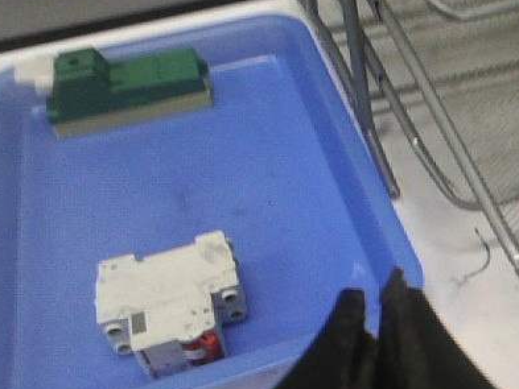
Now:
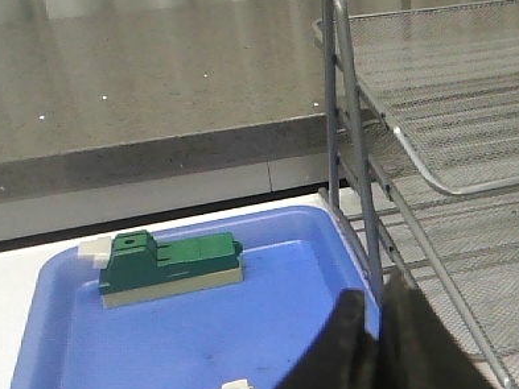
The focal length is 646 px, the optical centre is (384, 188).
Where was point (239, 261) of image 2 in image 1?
[206, 84]
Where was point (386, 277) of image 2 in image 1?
[374, 103]
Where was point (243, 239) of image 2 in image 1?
[208, 56]
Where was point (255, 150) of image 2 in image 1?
out of view
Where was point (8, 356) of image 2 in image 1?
out of view
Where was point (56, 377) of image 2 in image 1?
[11, 223]
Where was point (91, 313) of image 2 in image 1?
[43, 146]
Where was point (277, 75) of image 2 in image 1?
out of view
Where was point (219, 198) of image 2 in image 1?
out of view
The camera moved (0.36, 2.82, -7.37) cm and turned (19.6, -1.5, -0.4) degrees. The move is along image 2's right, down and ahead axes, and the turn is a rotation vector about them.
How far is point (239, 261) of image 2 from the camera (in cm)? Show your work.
Same point in image 1: (206, 84)
Lens distortion: small
Corrected for the turn = (206, 84) rotated by (-19.6, 1.5, 0.4) degrees = (224, 306)
Parallax in y = 306 − 261 = 45 px
Pixels from centre = 306 − 188 = 118 px
Depth = (focal length × move down − pixels from centre × move ahead) / parallax = (646 × 2.82 − 118 × (-7.37)) / 45 = (1821.72 − (-869.66)) / 45 = 2691.38 / 45 = 59.8 cm
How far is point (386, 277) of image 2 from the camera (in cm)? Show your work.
Same point in image 1: (374, 103)
Lens distortion: small
Corrected for the turn = (374, 103) rotated by (-19.6, 1.5, 0.4) degrees = (391, 327)
Parallax in y = 327 − 277 = 50 px
Pixels from centre = 327 − 188 = 139 px
Depth = (focal length × move down − pixels from centre × move ahead) / parallax = (646 × 2.82 − 139 × (-7.37)) / 50 = (1821.72 − (-1024.43)) / 50 = 2846.15 / 50 = 56.9 cm
